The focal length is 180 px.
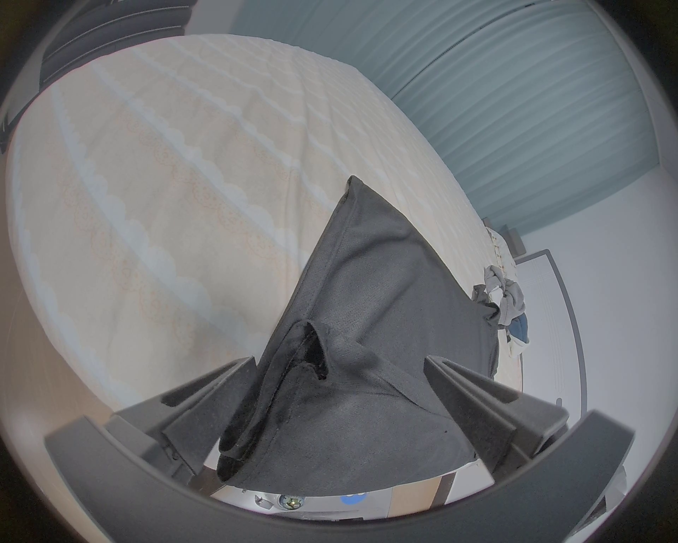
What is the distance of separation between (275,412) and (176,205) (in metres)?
0.154

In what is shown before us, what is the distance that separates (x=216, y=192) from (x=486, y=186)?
6.195 feet

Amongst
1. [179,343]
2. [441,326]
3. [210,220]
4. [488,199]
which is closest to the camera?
[179,343]

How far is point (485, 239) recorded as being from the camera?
93.1 centimetres

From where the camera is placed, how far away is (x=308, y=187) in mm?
179

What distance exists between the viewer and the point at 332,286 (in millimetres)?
151

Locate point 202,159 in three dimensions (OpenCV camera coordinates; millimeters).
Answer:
(-115, -95, 117)

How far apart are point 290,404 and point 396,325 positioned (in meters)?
0.128

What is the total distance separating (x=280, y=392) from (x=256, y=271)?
0.274 feet

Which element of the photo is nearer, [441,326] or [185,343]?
[185,343]

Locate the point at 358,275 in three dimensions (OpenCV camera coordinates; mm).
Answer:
(19, 4, 173)

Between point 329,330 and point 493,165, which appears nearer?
point 329,330

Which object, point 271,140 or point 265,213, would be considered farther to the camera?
point 271,140

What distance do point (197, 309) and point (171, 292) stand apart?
0.064 ft

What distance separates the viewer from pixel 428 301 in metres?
0.239

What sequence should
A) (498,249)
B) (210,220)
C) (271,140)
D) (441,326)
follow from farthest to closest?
(498,249), (441,326), (271,140), (210,220)

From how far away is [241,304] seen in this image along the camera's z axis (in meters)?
0.111

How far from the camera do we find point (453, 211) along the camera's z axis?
55.3 centimetres

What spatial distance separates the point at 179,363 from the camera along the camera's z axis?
3.06 inches

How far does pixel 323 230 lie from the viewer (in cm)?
17.5

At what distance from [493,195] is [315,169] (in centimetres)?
184.8

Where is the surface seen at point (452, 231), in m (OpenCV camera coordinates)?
(0.318, -0.113, 0.451)

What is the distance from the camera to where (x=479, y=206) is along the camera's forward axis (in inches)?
54.69
